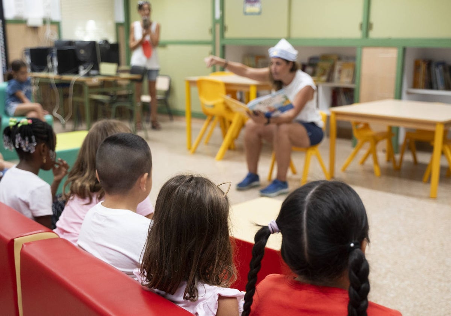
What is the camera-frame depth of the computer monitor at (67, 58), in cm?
625.0
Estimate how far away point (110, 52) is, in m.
6.418
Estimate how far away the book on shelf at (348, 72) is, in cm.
582.0
